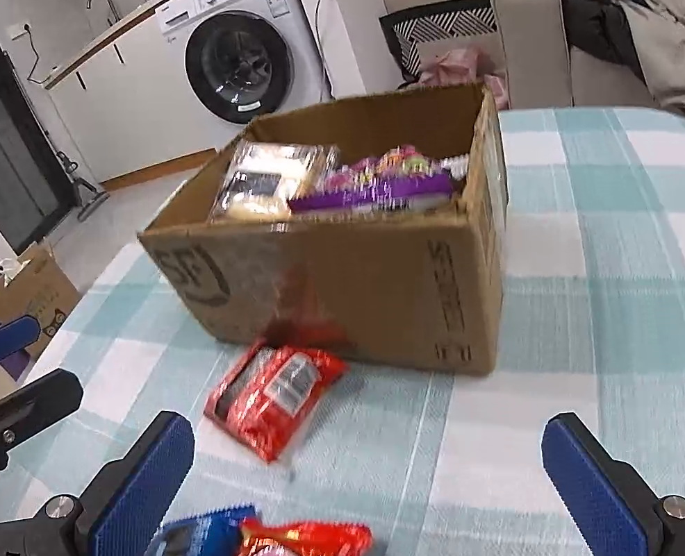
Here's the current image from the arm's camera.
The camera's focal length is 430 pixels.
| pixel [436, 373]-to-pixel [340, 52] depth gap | 3.9 feet |
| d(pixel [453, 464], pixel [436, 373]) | 0.2 feet |
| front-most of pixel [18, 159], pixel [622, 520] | pixel [622, 520] |
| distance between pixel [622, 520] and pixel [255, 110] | 5.7 feet |
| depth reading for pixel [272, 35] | 4.5 feet |
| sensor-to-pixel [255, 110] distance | 5.2 feet |
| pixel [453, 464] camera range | 0.6 feet |
